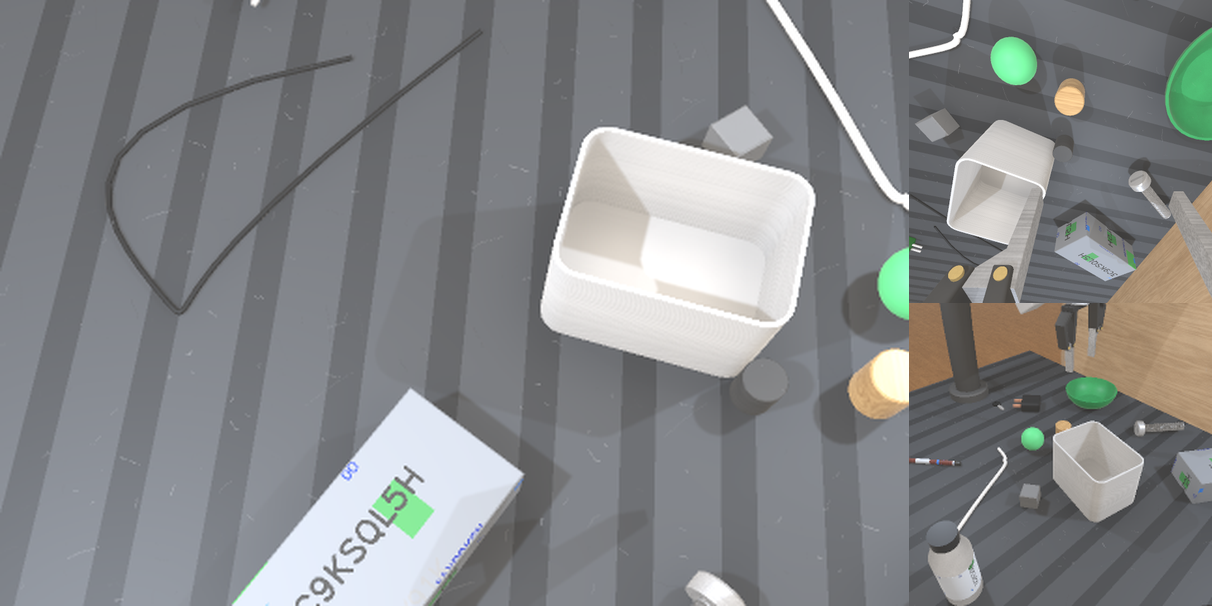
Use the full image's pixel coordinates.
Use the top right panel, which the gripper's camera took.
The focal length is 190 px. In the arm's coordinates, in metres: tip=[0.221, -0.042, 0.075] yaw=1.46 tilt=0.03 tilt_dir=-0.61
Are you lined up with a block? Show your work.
Block: at (937, 125)
Going straight down, the gripper lands at: (1097, 103)
Error right in the image ≈ -0.185 m
Error up in the image ≈ -0.022 m
Image right, in the arm's axes = (cos(yaw), sin(yaw)) = (cos(1.46), sin(1.46)) = (0.111, 0.994)
Image up, in the arm's axes = (-sin(yaw), cos(yaw)) = (-0.994, 0.111)
Move = error right * image right + error up * image up = -0.185 * (0.111, 0.994) + (-0.022) * (-0.994, 0.111) = (0.001, -0.186) m
Goal = tip + move = (0.221, -0.042) + (0.001, -0.186) = (0.222, -0.228) m
Length of the move = sqrt(0.001^2 + (-0.186)^2) = 0.186 m
Lined up (within 0.02 m)? 0.186 >= 0.02, so no
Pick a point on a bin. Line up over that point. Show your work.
Bin: at (993, 190)
Going straight down, the gripper lands at: (1097, 103)
Error right in the image ≈ -0.154 m
Error up in the image ≈ -0.142 m
Image right, in the arm's axes = (cos(yaw), sin(yaw)) = (cos(1.46), sin(1.46)) = (0.111, 0.994)
Image up, in the arm's axes = (-sin(yaw), cos(yaw)) = (-0.994, 0.111)
Move = error right * image right + error up * image up = -0.154 * (0.111, 0.994) + (-0.142) * (-0.994, 0.111) = (0.124, -0.169) m
Goal = tip + move = (0.221, -0.042) + (0.124, -0.169) = (0.345, -0.211) m
Length of the move = sqrt(0.124^2 + (-0.169)^2) = 0.210 m
Lined up to begin with (within 0.02 m)? 0.210 >= 0.02, so no
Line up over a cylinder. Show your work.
Cylinder: at (1070, 97)
Going straight down, the gripper lands at: (1097, 103)
Error right in the image ≈ -0.029 m
Error up in the image ≈ 0.018 m
Image right, in the arm's axes = (cos(yaw), sin(yaw)) = (cos(1.46), sin(1.46)) = (0.111, 0.994)
Image up, in the arm's axes = (-sin(yaw), cos(yaw)) = (-0.994, 0.111)
Move = error right * image right + error up * image up = -0.029 * (0.111, 0.994) + 0.018 * (-0.994, 0.111) = (-0.021, -0.027) m
Goal = tip + move = (0.221, -0.042) + (-0.021, -0.027) = (0.200, -0.069) m
Length of the move = sqrt((-0.021)^2 + (-0.027)^2) = 0.034 m
Lined up to begin with (within 0.02 m)? 0.034 >= 0.02, so no
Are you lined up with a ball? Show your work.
Ball: at (1013, 60)
Going straight down, the gripper lands at: (1097, 103)
Error right in the image ≈ -0.078 m
Error up in the image ≈ 0.052 m
Image right, in the arm's axes = (cos(yaw), sin(yaw)) = (cos(1.46), sin(1.46)) = (0.111, 0.994)
Image up, in the arm's axes = (-sin(yaw), cos(yaw)) = (-0.994, 0.111)
Move = error right * image right + error up * image up = -0.078 * (0.111, 0.994) + 0.052 * (-0.994, 0.111) = (-0.060, -0.072) m
Goal = tip + move = (0.221, -0.042) + (-0.060, -0.072) = (0.161, -0.114) m
Length of the move = sqrt((-0.060)^2 + (-0.072)^2) = 0.094 m
Lined up (within 0.02 m)? 0.094 >= 0.02, so no
